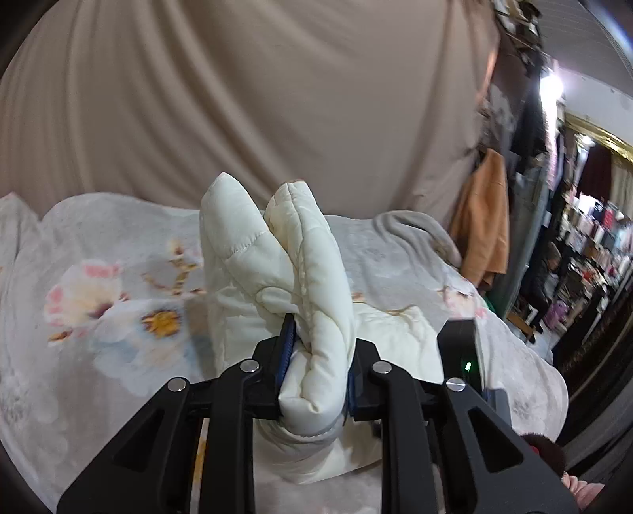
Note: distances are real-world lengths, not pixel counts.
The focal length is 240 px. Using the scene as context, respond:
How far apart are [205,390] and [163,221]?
22.25 inches

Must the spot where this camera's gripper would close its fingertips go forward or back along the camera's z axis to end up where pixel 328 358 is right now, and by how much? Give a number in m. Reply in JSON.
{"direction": "back", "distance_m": 0.052}

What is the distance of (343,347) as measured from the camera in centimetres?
8.4

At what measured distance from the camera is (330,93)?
1.605 ft

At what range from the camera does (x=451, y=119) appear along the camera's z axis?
665mm

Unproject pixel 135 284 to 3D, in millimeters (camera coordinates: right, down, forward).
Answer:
(-326, 46, 357)

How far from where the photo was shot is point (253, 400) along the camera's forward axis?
66 millimetres

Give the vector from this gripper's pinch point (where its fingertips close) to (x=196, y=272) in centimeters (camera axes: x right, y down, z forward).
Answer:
(-22.8, -1.0, 30.5)

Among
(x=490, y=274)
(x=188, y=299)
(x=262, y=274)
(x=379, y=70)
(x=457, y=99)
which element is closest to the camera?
(x=262, y=274)

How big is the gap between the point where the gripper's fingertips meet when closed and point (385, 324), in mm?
290

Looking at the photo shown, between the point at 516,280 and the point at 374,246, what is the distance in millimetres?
722

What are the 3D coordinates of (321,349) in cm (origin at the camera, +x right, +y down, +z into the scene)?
(0.2, 3.2, 8.2)

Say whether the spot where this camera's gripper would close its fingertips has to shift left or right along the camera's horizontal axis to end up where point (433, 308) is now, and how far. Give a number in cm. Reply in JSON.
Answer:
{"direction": "right", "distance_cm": 30.6}

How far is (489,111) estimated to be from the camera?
73.6cm

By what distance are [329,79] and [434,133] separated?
0.42 meters

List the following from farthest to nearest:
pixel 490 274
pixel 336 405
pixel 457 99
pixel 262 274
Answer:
pixel 490 274, pixel 457 99, pixel 262 274, pixel 336 405

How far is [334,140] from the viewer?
0.58 metres

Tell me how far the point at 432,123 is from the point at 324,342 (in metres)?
0.84

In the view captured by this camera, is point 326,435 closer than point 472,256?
Yes

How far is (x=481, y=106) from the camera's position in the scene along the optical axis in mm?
716

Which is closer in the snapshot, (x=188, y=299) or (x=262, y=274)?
(x=262, y=274)

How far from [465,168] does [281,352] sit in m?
1.02

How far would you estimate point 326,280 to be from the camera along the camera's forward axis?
0.324ft

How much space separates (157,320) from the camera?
324mm

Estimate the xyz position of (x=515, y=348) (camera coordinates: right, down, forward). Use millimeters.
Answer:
(559, 250, 477)

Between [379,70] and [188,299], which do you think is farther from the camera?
[379,70]

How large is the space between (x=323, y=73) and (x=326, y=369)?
0.59 m
